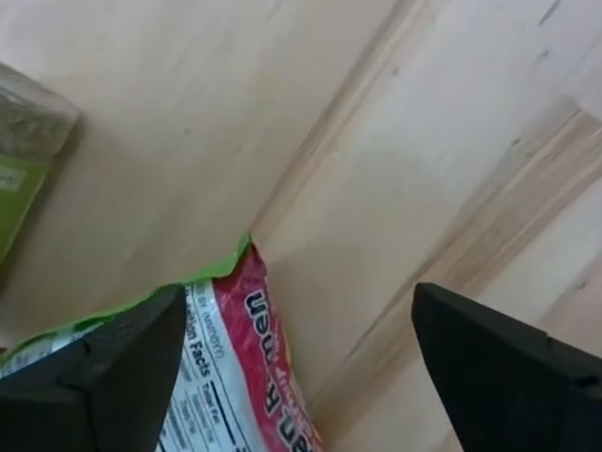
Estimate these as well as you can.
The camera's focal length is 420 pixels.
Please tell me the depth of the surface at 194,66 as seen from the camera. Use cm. It's 14.3 centimeters away.
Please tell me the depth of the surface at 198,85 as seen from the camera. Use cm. It's 14.4 centimeters away.
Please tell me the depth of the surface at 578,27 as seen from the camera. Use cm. It's 13.7 centimeters away.
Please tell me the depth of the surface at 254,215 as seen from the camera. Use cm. It's 14.9 centimeters away.
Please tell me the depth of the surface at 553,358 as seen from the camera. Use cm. It's 6.9 centimeters away.
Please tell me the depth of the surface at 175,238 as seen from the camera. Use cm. It's 15.2 centimeters away.
